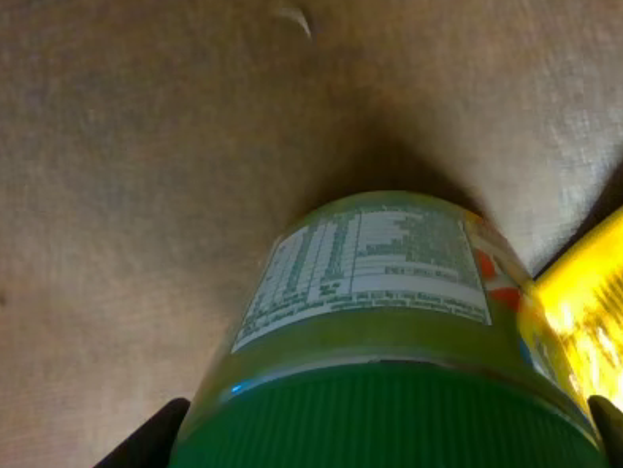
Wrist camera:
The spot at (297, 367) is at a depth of 7 cm.
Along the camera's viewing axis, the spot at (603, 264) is 11 cm out.
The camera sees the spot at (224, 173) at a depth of 12 cm.
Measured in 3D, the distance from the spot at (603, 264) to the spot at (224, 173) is 9 cm.
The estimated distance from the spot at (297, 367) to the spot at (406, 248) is 3 cm.
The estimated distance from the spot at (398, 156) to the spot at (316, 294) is 5 cm.
